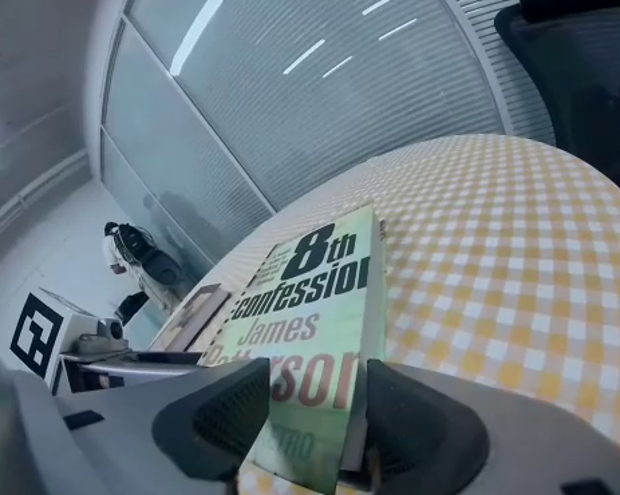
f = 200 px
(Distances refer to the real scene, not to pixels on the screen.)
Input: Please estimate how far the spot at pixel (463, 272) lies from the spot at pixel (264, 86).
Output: 931 millimeters.
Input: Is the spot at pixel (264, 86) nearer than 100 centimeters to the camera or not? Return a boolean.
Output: True
